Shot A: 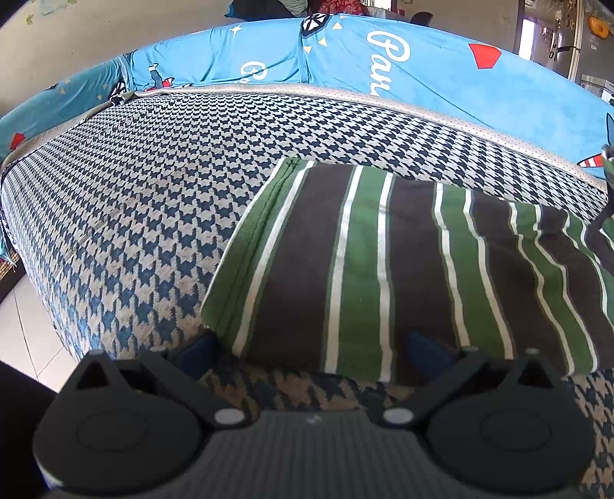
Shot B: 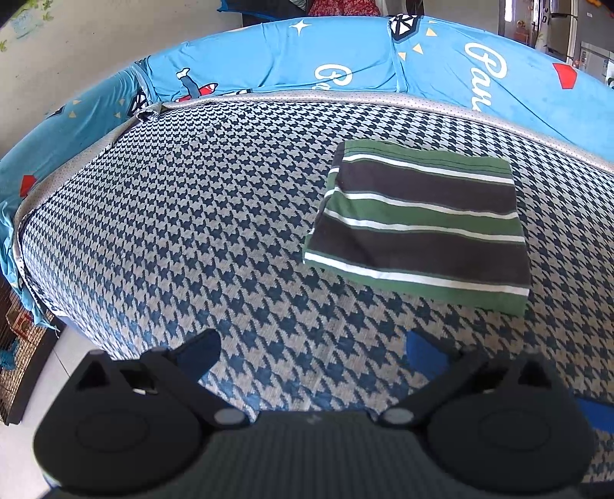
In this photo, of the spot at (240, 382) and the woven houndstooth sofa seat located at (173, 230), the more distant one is the woven houndstooth sofa seat located at (173, 230).
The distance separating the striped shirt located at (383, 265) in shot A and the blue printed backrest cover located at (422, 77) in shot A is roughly 16.6 inches.
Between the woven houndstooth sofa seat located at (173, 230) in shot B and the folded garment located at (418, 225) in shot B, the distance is 10.7 inches.
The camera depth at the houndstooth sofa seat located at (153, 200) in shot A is 10.3 inches.
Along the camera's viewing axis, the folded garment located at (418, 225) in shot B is 9.3 inches out.
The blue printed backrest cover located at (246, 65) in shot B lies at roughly 20.8 inches from the camera.
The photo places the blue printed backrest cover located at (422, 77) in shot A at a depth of 15.8 inches.
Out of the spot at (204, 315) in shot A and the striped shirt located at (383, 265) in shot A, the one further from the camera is the striped shirt located at (383, 265) in shot A.
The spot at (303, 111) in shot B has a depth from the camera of 18.4 inches.
